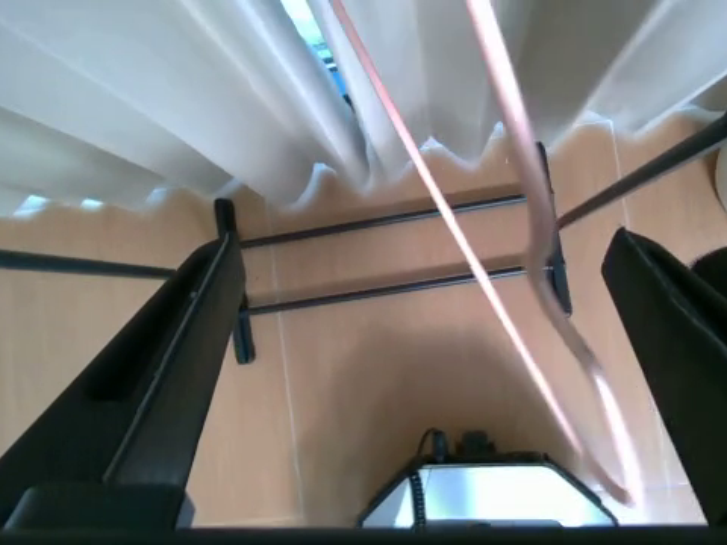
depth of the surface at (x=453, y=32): 64cm
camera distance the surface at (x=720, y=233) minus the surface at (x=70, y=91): 42cm
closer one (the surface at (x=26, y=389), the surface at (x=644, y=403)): The surface at (x=644, y=403)
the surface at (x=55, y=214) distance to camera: 134cm
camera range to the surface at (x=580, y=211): 85cm
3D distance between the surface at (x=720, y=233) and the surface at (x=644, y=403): 42cm
